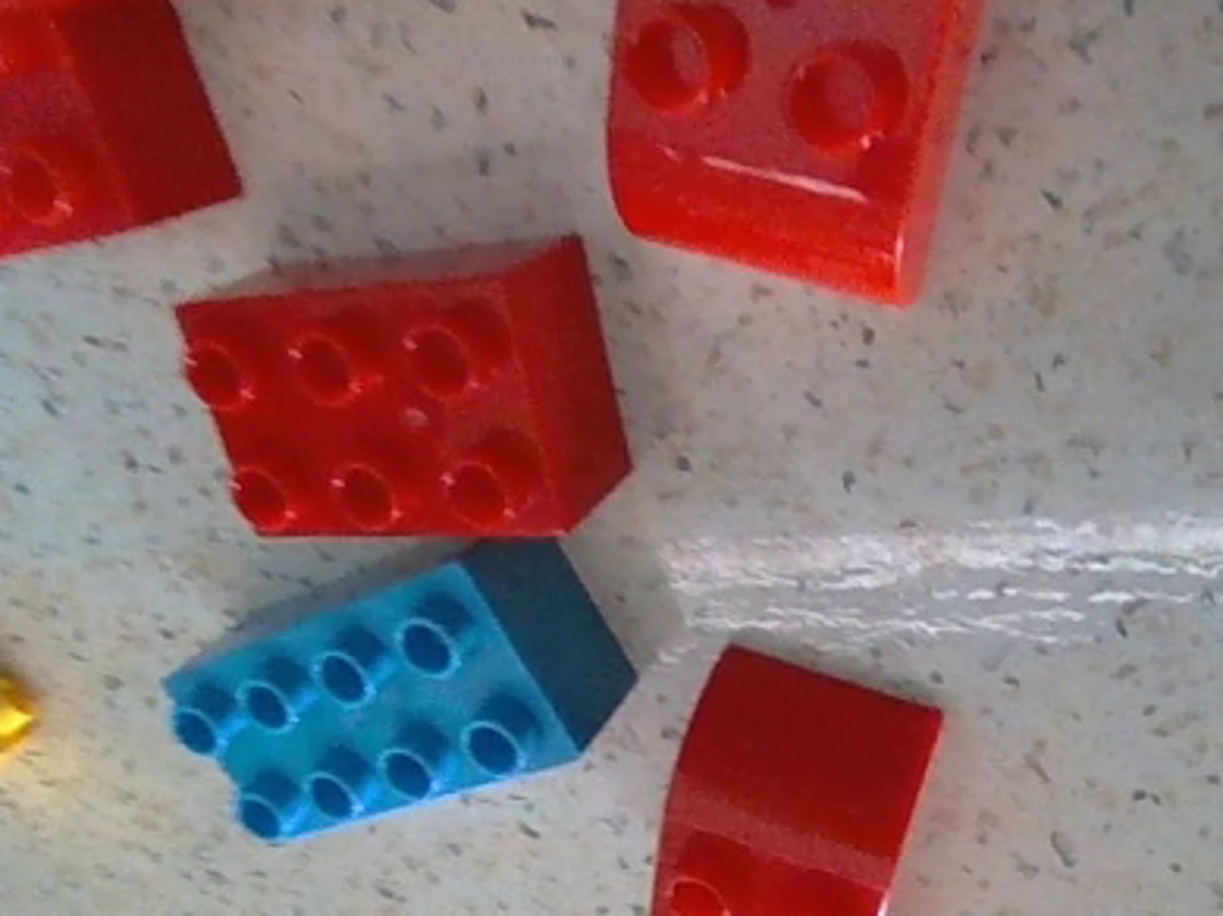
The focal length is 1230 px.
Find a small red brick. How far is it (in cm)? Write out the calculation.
Position in the image: (794, 839)
Edges: (663, 814), (891, 883)
Size in the image = √((891 - 663)² + (883 - 814)²) = 238 px
True size ≈ 3.1 cm
Depth = focal length × true size / size in the image = 1230 × 3.1 / 238 = 16.0 cm
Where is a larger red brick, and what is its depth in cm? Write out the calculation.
Position in the image: (399, 384)
Edges: (217, 430), (611, 377)
Size in the image = √((611 - 217)² + (430 - 377)²) = 398 px
True size ≈ 4.9 cm
Depth = focal length × true size / size in the image = 1230 × 4.9 / 398 = 15.1 cm
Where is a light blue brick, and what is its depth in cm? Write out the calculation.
Position in the image: (399, 697)
Edges: (360, 591), (442, 798)
Size in the image = √((442 - 360)² + (798 - 591)²) = 223 px
True size ≈ 3.1 cm
Depth = focal length × true size / size in the image = 1230 × 3.1 / 223 = 17.1 cm
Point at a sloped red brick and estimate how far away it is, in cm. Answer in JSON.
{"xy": [801, 20], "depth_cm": 11.0}
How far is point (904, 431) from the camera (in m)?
0.147
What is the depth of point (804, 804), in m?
0.158
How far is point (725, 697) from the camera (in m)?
0.165
